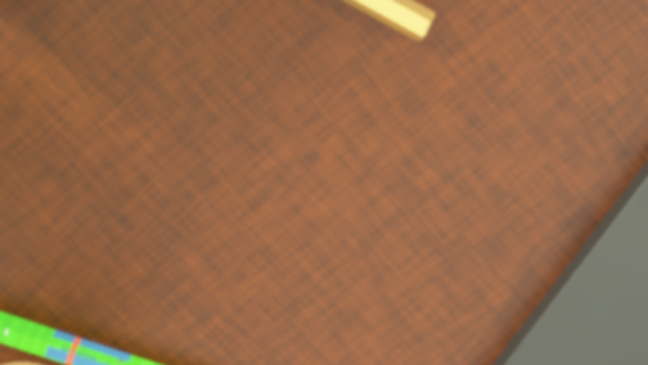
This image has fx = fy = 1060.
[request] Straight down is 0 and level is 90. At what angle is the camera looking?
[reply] 17 degrees.
